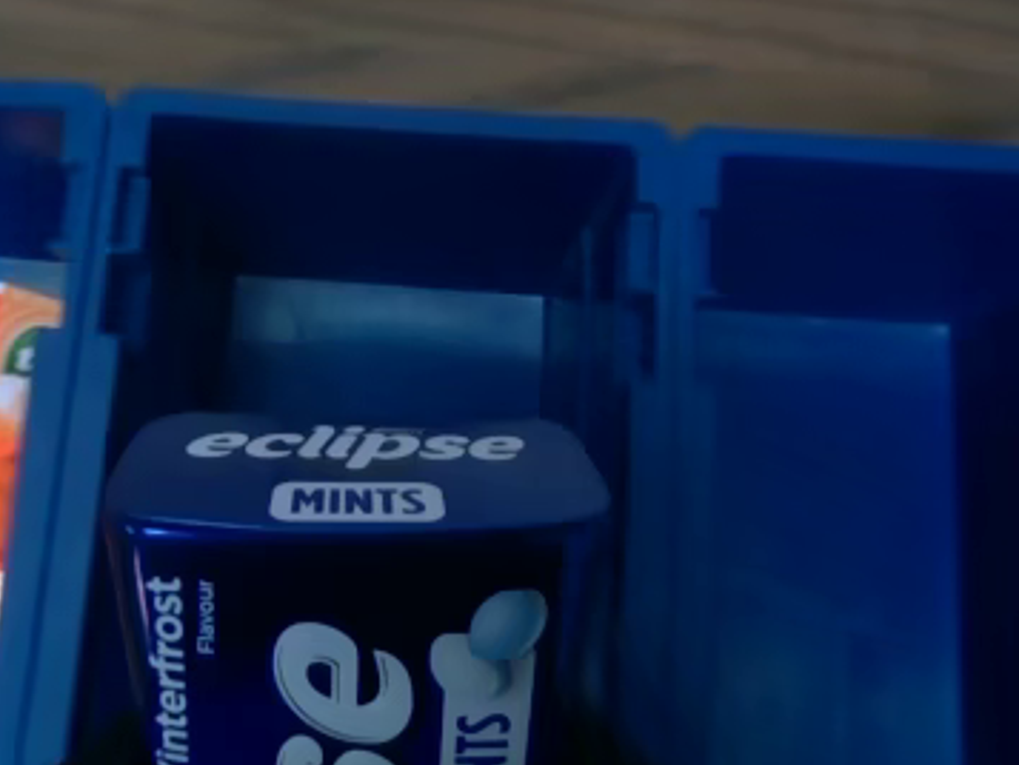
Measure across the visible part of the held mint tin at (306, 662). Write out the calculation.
Real size ≈ 3.0 cm
Endpoints: (129, 662), (555, 662)
Size in pixels = 555 - 129 = 426 px
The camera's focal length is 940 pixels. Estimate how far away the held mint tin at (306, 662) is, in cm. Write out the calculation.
Distance from the camera = focal length * real size / size in pixels = 940 * 3.0 / 426 = 6.6 cm
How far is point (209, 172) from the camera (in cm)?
18.7
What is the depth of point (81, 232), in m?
0.164
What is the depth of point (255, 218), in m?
0.206
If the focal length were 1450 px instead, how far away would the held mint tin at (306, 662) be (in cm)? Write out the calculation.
Distance from the camera = focal length * real size / size in pixels = 1450 * 3.0 / 426 = 10.2 cm
